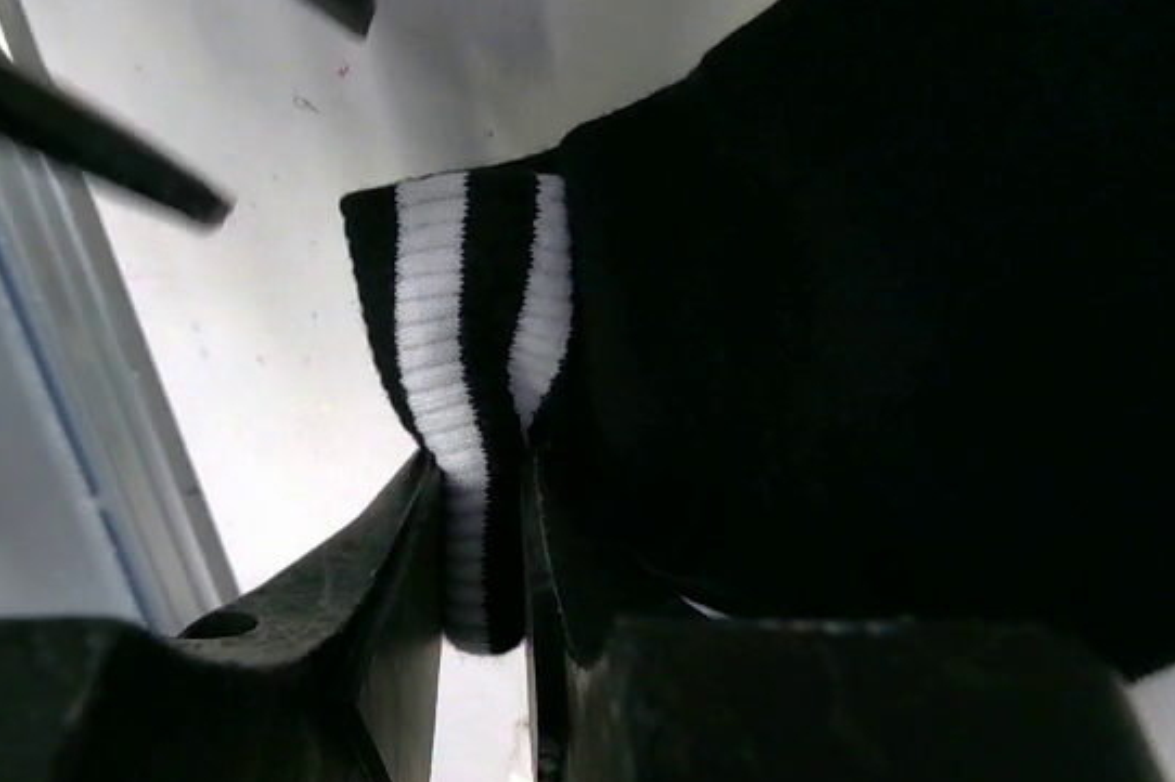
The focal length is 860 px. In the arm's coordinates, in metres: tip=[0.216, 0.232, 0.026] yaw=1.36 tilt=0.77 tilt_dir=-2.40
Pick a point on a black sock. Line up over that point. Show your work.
Black sock: pixel (846, 232)
Spot straight below the gripper: (540, 427)
Offset right in the image ≈ 0.051 m
Offset up in the image ≈ 0.050 m
Image right, in the arm's axes = (cos(yaw), sin(yaw)) = (cos(1.36), sin(1.36)) = (0.209, 0.978)
Image up, in the arm's axes = (-sin(yaw), cos(yaw)) = (-0.978, 0.209)
Move = offset right × image right + offset up × image up = 0.051 × (0.209, 0.978) + 0.050 × (-0.978, 0.209) = (-0.038, 0.060) m
New position = tip + move = (0.216, 0.232) + (-0.038, 0.060) = (0.178, 0.292) m
Distance to move = √((-0.038)² + 0.060²) = 0.071 m
Lined up before the move (within 0.02 m)? 0.071 ≥ 0.02, so no
